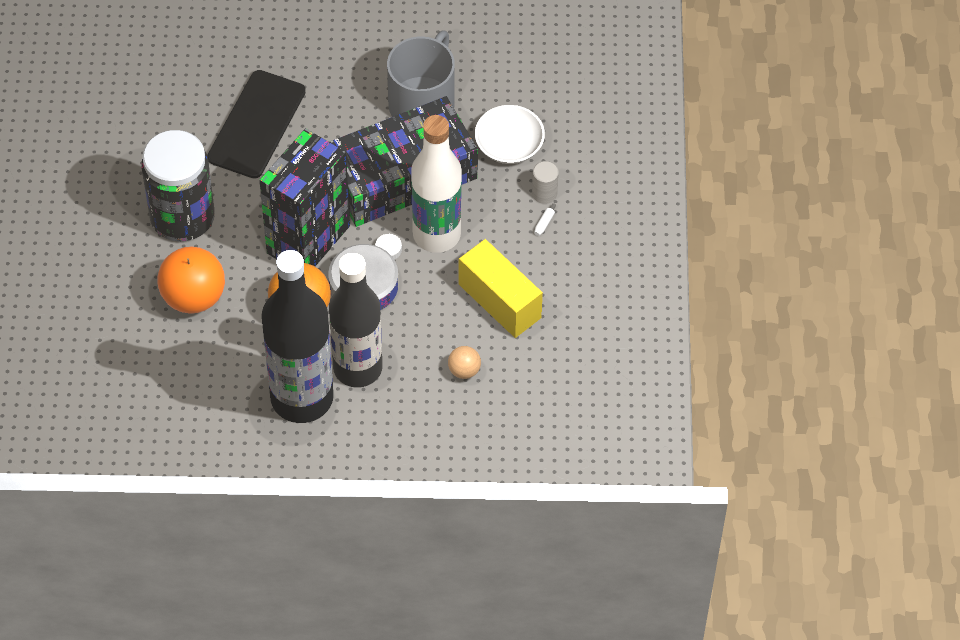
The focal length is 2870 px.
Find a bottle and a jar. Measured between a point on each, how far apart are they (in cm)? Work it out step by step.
Bottle: at (436, 190), depth ≈ 342.8 cm
Jar: at (178, 185), depth ≈ 344.5 cm
Offset in the image plane ≈ 31.0 cm
Depth offset = 344.5 − 342.8 = 1.7 cm
Total distance = √(offset in the image plane² + depth offset²) = √(31.0² + 1.7²) = 31.0 cm
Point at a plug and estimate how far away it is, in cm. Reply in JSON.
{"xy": [544, 220], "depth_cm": 355.8}
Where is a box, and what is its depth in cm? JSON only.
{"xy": [394, 157], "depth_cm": 353.9}
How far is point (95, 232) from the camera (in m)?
3.56
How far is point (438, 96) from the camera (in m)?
3.59
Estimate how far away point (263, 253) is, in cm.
354.3
